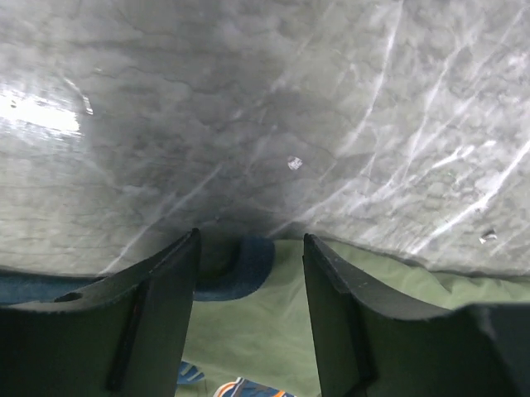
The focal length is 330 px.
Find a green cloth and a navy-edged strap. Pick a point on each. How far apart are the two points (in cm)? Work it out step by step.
Green cloth: at (254, 338), depth ~ 18.2 cm
Navy-edged strap: at (251, 268), depth ~ 16.0 cm
Offset across the image ~ 4.4 cm
Depth offset = 18.2 - 16.0 = 2.2 cm
Straight-line distance = sqrt(offset across the image**2 + depth offset**2) = sqrt(4.4**2 + 2.2**2) = 4.9 cm
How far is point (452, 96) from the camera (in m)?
0.154
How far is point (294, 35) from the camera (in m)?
0.117
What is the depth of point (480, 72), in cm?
15.2
